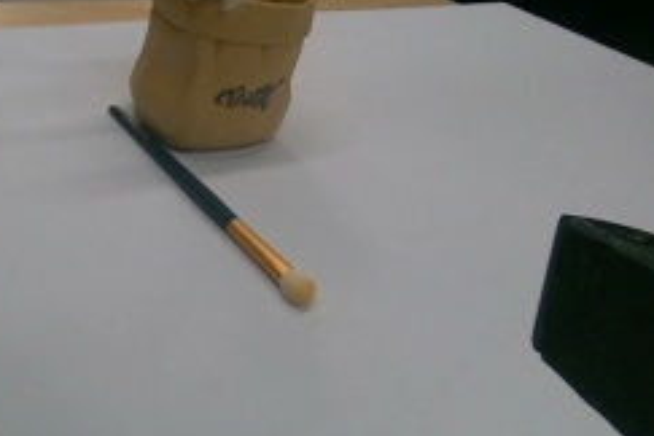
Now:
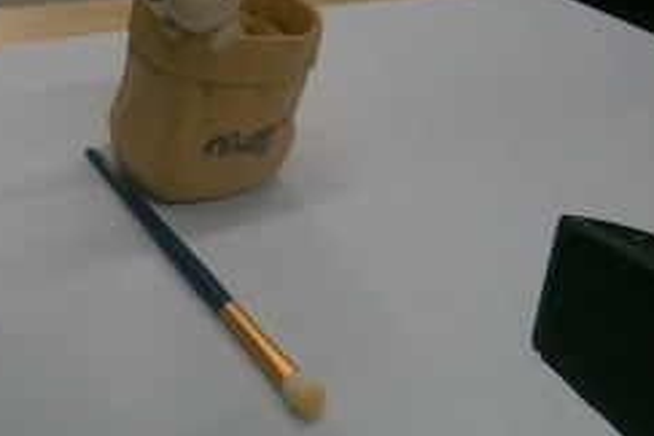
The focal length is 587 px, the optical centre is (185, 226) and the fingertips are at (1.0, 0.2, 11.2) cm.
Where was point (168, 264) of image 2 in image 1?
[182, 193]
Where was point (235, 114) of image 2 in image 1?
[242, 70]
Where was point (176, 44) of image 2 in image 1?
[195, 5]
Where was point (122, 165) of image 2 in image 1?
[141, 118]
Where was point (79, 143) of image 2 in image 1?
[101, 103]
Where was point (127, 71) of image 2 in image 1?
[149, 37]
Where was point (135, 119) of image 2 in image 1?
[155, 76]
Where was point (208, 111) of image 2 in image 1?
[219, 66]
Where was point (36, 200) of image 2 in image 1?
[64, 143]
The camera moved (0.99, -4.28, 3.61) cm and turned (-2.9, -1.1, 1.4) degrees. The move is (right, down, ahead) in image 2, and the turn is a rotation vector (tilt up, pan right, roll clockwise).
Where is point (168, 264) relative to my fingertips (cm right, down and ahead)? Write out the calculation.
Match in image 1: (182, 193)
Lens distortion: small
Without the rotation = (182, 193) rotated by (2.9, 1.1, -1.4) degrees = (192, 163)
Parallax in y = 163 - 264 = -101 px
Pixels from centre = 163 - 226 = -63 px
Depth = (focal length * move down - pixels from centre * move ahead) / parallax = (587 * (-4.28) - (-63) * 3.61) / (-101) = (-2512.36 - (-227.43)) / (-101) = -2284.93 / (-101) = 22.6 cm
Right of the camera = (x - centre x) * depth / focal length = (168 - 185) * 22.6 / 587 = -0.7 cm
Down from the camera = (y - centre y) * depth / focal length = (264 - 226) * 22.6 / 587 = 1.5 cm
From the fingertips = (right, down, depth) - fingertips = (-0.7, 1.5, 22.6) - (1.0, 0.2, 11.2) = (-1.7, 1.3, 11.4) cm
Between the fingers? no
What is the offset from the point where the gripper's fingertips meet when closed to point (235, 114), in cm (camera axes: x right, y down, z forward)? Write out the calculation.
Match in image 1: (242, 70)
Lens distortion: small
Without the rotation = (242, 70) rotated by (2.9, 1.1, -1.4) degrees = (250, 36)
Parallax in y = 36 - 114 = -78 px
Pixels from centre = 36 - 226 = -190 px
Depth = (focal length * move down - pixels from centre * move ahead) / parallax = (587 * (-4.28) - (-190) * 3.61) / (-78) = (-2512.36 - (-685.9)) / (-78) = -1826.46 / (-78) = 23.4 cm
Right of the camera = (x - centre x) * depth / focal length = (235 - 185) * 23.4 / 587 = 2.0 cm
Down from the camera = (y - centre y) * depth / focal length = (114 - 226) * 23.4 / 587 = -4.5 cm
From the fingertips = (right, down, depth) - fingertips = (2.0, -4.5, 23.4) - (1.0, 0.2, 11.2) = (1.0, -4.7, 12.2) cm
Between the fingers? no
